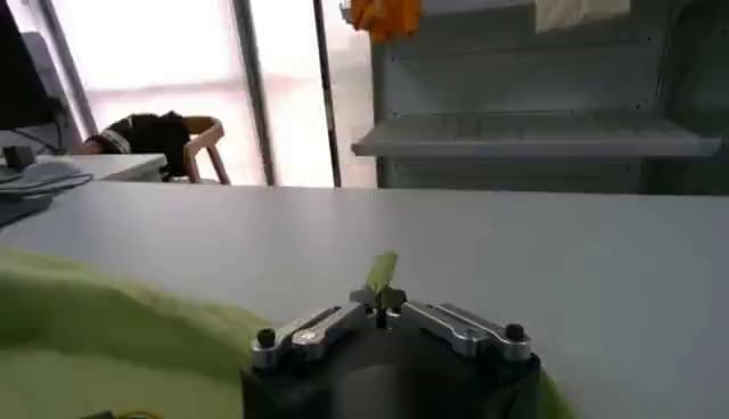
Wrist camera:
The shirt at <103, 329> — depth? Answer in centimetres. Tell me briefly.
Approximately 26.8 centimeters.
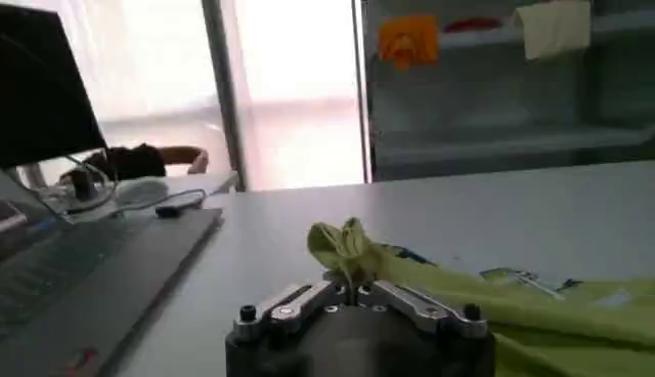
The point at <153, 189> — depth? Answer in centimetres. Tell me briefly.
Approximately 70.0 centimeters.
